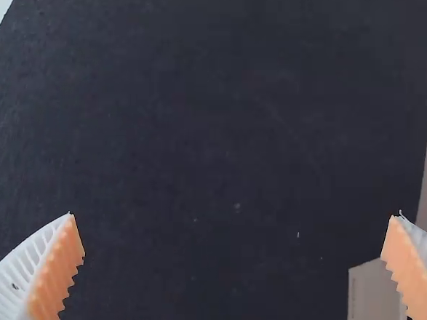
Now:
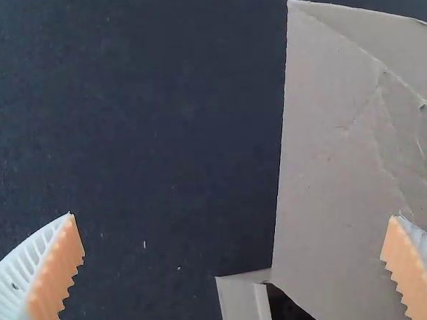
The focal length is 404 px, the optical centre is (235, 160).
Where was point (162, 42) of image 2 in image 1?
[324, 83]
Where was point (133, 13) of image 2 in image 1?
[300, 55]
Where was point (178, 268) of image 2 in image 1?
[322, 258]
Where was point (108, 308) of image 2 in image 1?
[257, 283]
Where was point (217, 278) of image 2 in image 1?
[350, 270]
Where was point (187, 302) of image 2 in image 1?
[324, 287]
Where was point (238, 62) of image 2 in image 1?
[379, 109]
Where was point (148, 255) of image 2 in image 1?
[300, 244]
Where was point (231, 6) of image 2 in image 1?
[374, 65]
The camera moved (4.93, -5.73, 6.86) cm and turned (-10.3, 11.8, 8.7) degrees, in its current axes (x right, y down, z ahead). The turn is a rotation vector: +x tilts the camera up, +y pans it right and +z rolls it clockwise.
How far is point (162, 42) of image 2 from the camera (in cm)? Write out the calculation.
In image 1: (324, 83)
Lens distortion: too large to triangulate
Estimated depth ≈ 29.9 cm
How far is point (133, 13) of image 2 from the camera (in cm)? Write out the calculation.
In image 1: (300, 55)
Lens distortion: too large to triangulate
Estimated depth ≈ 29.9 cm
